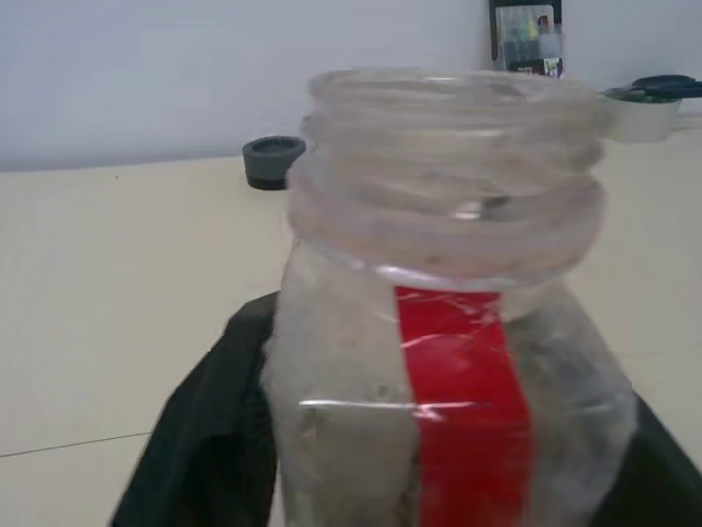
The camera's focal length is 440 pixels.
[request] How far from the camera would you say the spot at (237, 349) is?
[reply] Its depth is about 6.9 centimetres.
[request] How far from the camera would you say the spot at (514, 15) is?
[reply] Its depth is about 49.0 centimetres.
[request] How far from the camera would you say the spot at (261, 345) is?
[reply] Its depth is about 6.9 centimetres.
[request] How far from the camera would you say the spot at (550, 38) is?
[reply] Its depth is about 49.3 centimetres.
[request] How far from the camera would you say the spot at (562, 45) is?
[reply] Its depth is about 49.4 centimetres.
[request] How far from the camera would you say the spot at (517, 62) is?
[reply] Its depth is about 48.5 centimetres.
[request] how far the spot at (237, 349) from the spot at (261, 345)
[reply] Roughly 0.4 centimetres.
